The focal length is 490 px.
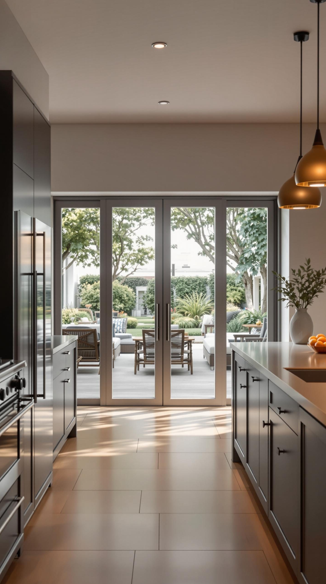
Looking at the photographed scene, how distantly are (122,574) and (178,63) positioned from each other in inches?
142

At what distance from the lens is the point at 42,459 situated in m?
3.04

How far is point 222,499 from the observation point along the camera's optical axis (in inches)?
126

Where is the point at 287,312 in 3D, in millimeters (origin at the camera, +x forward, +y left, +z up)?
(5481, -1387, -231)

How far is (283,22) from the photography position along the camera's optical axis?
3.35 meters

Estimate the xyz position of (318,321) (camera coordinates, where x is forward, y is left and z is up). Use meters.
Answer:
(5.37, -1.69, -0.32)

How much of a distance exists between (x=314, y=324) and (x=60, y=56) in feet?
11.8

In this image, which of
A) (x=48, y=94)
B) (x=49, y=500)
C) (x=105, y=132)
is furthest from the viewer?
(x=105, y=132)

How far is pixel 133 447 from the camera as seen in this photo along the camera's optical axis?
4.22m

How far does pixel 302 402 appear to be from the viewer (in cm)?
196

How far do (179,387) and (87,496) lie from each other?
264cm

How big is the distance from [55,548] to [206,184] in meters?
3.98

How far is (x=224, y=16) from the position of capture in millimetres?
3289

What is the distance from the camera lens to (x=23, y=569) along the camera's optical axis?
2.36m

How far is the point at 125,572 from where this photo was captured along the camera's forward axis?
2.34m

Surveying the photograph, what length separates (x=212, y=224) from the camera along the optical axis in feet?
19.0

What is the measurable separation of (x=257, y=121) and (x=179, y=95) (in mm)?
1155

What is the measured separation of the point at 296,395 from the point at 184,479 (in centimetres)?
176

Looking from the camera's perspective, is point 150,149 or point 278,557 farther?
point 150,149

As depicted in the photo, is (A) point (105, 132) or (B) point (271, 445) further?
(A) point (105, 132)

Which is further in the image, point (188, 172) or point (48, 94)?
point (188, 172)

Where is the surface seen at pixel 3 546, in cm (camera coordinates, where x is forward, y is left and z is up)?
(211, 69, -110)

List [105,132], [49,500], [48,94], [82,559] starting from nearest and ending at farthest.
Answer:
[82,559] → [49,500] → [48,94] → [105,132]
